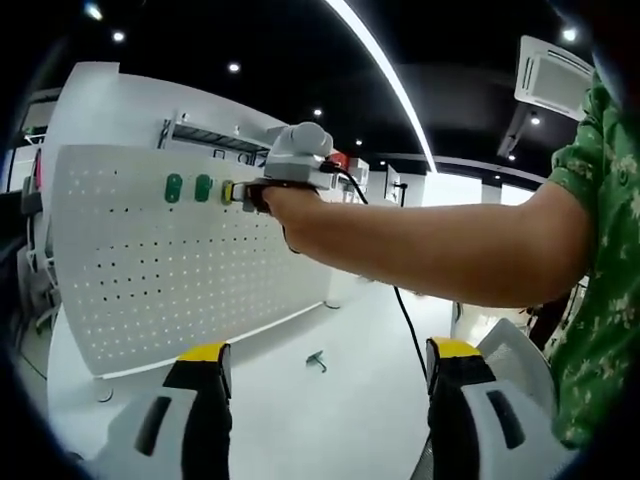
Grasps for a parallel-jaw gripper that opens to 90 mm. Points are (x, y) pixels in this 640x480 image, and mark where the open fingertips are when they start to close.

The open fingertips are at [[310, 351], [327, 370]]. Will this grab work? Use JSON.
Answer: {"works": true}

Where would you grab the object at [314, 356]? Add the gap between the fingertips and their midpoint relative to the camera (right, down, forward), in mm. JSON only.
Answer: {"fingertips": [[303, 355], [331, 361]], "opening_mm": 60, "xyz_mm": [-18, 237, 397]}

